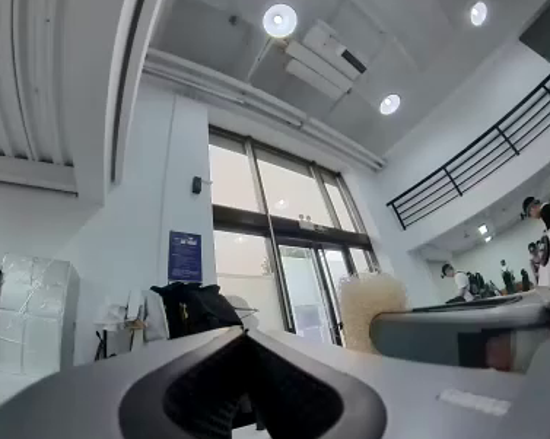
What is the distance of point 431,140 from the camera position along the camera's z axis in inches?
202.82

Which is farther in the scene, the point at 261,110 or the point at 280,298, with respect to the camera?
the point at 261,110

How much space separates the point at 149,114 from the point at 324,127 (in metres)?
3.623

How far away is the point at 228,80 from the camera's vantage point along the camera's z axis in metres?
3.357

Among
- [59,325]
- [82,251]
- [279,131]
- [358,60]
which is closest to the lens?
[59,325]

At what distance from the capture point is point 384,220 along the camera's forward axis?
5.204 m

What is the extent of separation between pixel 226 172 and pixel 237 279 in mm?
1755

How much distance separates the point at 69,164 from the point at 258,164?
10.117ft

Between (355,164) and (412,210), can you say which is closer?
(412,210)

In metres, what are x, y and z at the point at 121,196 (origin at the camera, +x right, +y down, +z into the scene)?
(-1.436, -0.228, 1.756)

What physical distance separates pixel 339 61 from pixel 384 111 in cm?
180.7

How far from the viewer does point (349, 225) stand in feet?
15.761

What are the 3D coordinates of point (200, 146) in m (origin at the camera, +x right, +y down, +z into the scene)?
(-0.993, -1.005, 2.778)

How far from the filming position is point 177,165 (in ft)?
7.758

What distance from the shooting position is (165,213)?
1.950 m

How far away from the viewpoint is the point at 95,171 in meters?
1.299

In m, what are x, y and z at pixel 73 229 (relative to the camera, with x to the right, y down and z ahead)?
(-1.625, 0.083, 1.339)

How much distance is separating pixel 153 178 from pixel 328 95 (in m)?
4.263

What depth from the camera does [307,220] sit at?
146.57 inches

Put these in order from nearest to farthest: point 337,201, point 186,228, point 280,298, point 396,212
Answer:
1. point 186,228
2. point 280,298
3. point 337,201
4. point 396,212

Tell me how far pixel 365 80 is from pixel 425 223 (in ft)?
11.779

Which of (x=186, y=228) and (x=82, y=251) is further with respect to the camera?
(x=186, y=228)

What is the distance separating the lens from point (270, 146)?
469.7 cm
